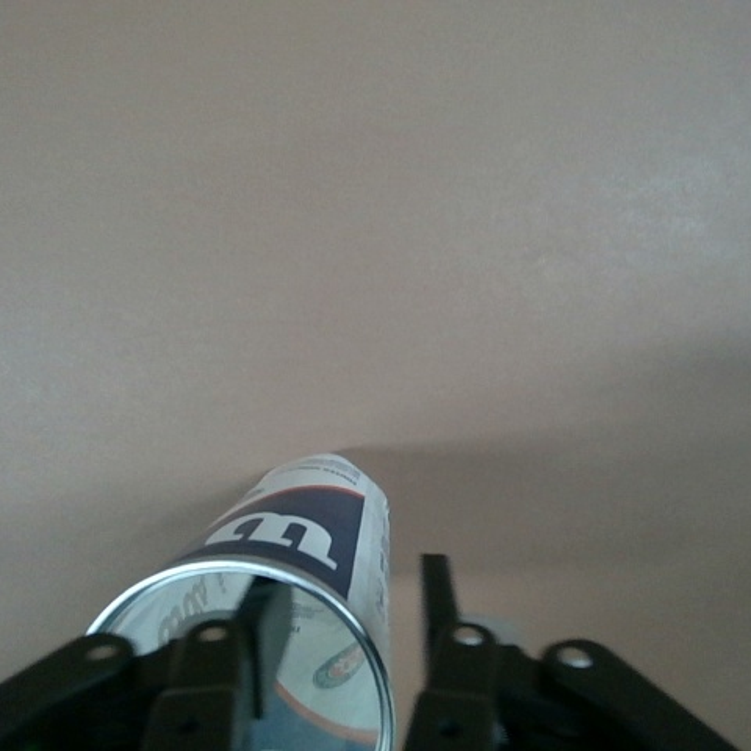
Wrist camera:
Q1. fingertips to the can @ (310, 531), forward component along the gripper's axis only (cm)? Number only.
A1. 0.7

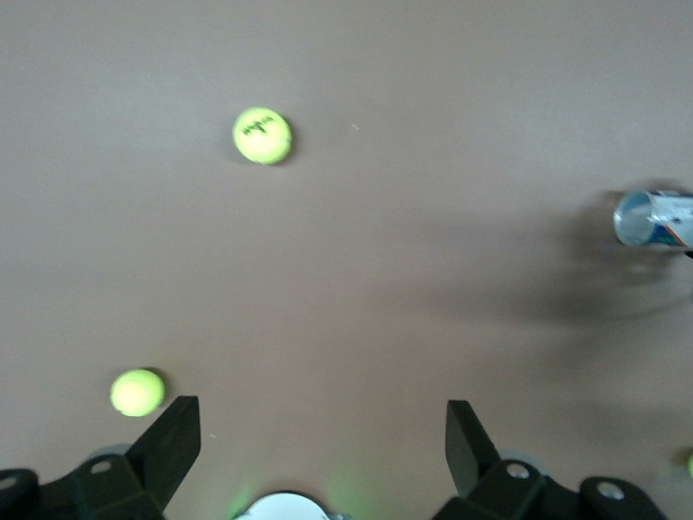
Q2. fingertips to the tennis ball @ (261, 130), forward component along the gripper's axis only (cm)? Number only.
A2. 37.3

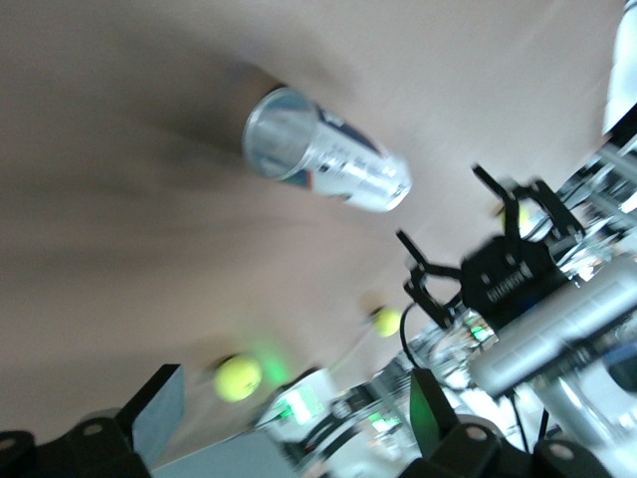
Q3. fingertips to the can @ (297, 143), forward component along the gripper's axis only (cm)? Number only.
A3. 15.9

